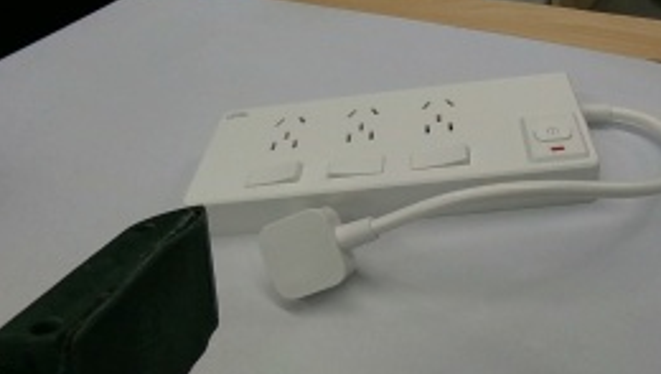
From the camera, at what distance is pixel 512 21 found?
18.12 inches

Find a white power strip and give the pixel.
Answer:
[395, 143]

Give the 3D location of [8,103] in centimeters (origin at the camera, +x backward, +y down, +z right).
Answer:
(-50.9, -7.1, -26.8)

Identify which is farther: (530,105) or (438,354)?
(530,105)

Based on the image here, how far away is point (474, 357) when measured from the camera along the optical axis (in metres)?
0.217

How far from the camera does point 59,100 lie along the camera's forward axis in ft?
1.608

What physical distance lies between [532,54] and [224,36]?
27.7 cm

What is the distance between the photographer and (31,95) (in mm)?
511

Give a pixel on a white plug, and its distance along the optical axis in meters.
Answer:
(301, 255), 0.251 meters

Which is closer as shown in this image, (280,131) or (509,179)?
(509,179)

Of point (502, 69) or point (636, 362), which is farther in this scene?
point (502, 69)

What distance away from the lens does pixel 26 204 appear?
1.256 feet

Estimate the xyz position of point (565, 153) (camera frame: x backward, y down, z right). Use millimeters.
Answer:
(-253, -16, 113)

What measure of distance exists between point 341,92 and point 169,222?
317mm

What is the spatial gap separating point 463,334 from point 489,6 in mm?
361

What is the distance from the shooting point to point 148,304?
0.077 metres

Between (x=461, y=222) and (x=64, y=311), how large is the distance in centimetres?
22.8

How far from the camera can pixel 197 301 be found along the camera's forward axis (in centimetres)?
8.9

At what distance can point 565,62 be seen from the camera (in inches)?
14.07
